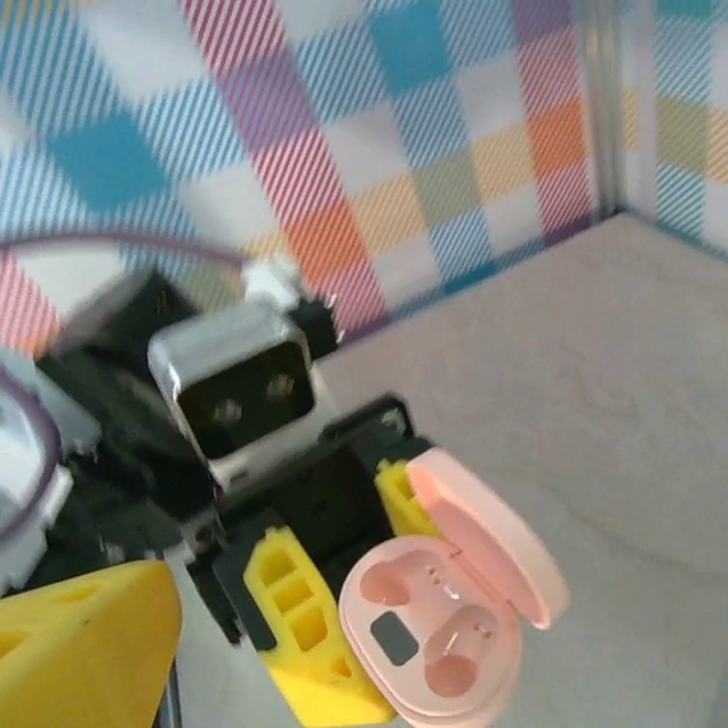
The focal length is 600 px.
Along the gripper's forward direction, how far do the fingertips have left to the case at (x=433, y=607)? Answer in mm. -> roughly 50 millimeters
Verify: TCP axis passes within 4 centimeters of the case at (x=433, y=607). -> no
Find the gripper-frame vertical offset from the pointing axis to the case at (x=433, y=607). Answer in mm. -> down by 60 millimeters
